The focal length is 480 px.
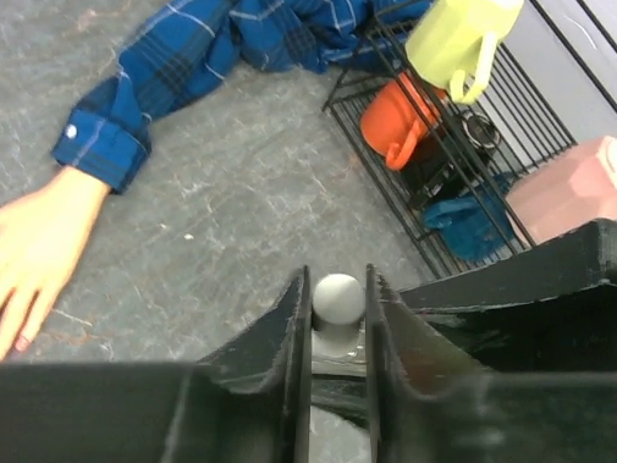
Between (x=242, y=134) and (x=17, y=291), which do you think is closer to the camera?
(x=17, y=291)

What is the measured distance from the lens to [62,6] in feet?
1.88

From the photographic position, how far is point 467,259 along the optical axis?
0.59 meters

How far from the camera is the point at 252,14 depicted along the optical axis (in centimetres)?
54.7

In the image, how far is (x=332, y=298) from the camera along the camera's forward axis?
0.13m

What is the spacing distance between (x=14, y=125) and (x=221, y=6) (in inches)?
9.80

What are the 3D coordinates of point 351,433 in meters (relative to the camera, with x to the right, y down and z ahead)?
(0.043, 0.203, 0.482)

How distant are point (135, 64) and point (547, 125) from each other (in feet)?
1.92

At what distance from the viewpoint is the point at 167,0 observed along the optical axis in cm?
62.2

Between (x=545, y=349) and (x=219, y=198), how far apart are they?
0.43m

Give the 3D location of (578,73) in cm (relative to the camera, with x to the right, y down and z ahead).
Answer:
(38.2, -22.3, 64.0)

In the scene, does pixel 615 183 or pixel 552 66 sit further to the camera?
pixel 552 66

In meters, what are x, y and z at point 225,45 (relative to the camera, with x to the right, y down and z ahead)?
(-0.096, -0.215, 0.557)

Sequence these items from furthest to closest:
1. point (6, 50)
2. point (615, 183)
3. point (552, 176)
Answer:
point (6, 50)
point (552, 176)
point (615, 183)

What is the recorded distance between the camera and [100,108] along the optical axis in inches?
18.60

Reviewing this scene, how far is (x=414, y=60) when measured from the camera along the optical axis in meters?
0.50

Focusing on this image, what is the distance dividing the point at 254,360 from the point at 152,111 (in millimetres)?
482

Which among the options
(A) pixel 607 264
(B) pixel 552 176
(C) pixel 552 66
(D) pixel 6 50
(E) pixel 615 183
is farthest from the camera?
(C) pixel 552 66

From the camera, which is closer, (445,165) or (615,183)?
(615,183)

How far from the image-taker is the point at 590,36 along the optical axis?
608 millimetres

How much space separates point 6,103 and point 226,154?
0.23 meters

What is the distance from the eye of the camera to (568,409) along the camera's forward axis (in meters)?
0.03

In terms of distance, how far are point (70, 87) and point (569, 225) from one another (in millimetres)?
532
